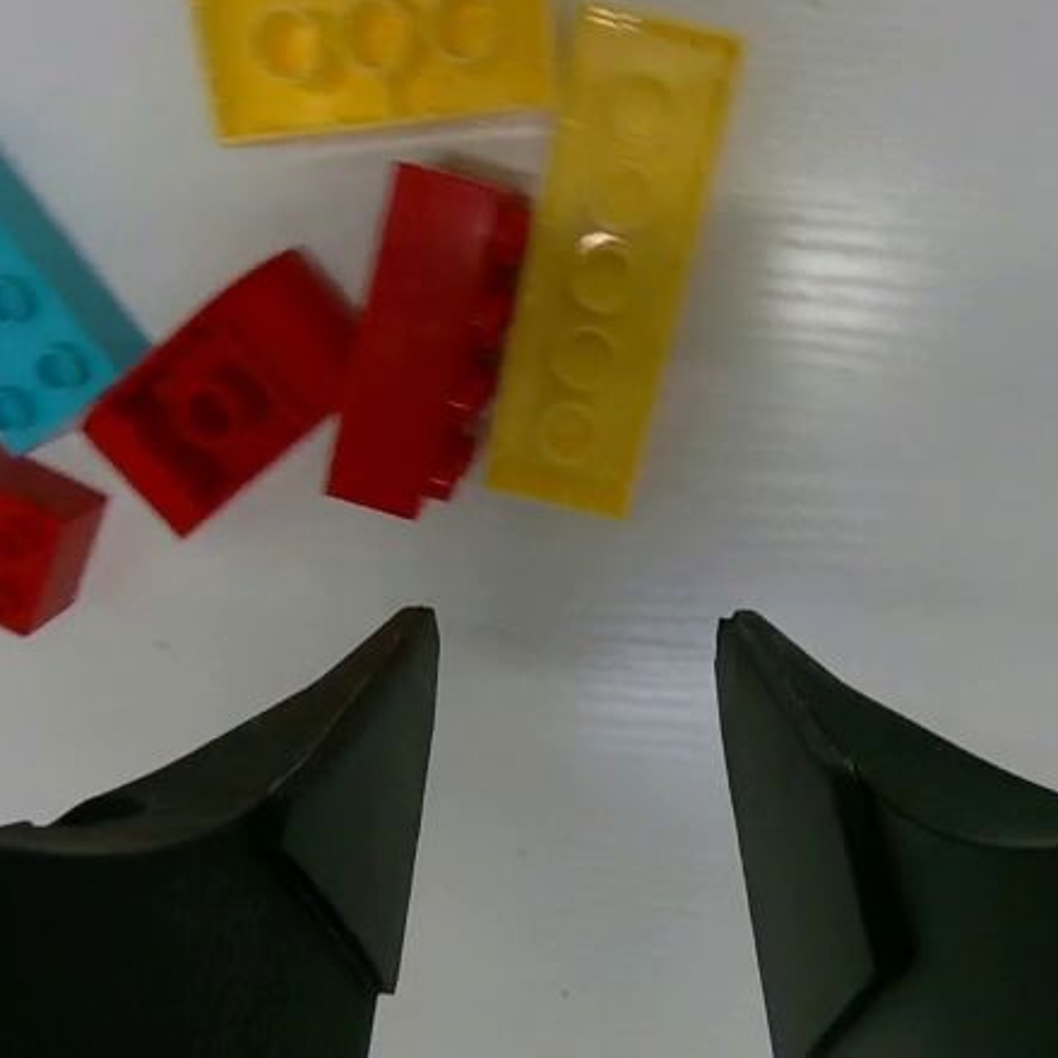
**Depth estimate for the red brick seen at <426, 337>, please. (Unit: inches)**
Roughly 6.8 in.

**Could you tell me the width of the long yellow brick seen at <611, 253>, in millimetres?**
Just about 32 mm.

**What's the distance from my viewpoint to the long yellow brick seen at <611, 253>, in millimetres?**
Maybe 183 mm.

